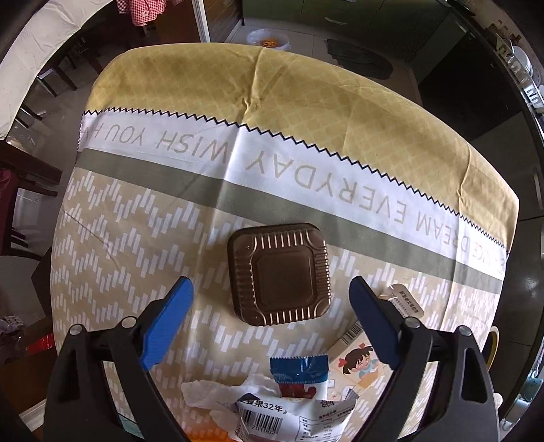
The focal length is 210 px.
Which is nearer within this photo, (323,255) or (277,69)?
(323,255)

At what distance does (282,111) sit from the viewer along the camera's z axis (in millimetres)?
164

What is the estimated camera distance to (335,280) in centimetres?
15.2

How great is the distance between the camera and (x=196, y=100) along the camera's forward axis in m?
0.163

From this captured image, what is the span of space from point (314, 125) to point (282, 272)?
12.3 cm

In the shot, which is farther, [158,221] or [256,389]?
[158,221]

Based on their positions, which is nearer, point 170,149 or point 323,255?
point 323,255

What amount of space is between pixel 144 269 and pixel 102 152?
0.128m

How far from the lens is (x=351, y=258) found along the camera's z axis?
0.154 meters

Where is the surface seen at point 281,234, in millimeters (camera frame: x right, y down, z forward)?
(6, 8, 126)

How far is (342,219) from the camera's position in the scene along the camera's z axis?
158 mm

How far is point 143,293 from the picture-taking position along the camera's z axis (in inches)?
5.55

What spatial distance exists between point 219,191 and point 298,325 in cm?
11.8

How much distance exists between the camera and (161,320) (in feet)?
0.246

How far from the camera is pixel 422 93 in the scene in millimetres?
945

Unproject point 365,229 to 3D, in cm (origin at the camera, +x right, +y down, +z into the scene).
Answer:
(7.5, 0.6, 15.8)

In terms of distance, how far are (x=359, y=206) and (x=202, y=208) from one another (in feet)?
0.404

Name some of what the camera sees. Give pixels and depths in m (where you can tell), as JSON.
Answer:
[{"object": "crumpled wrapper", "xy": [290, 416]}, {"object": "blue packet", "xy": [298, 368], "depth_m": 0.114}, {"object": "patterned tablecloth", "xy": [204, 190], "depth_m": 0.154}, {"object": "brown ribbed plastic tray", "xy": [280, 272], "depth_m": 0.122}, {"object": "cartoon card box", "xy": [361, 358], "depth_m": 0.129}]
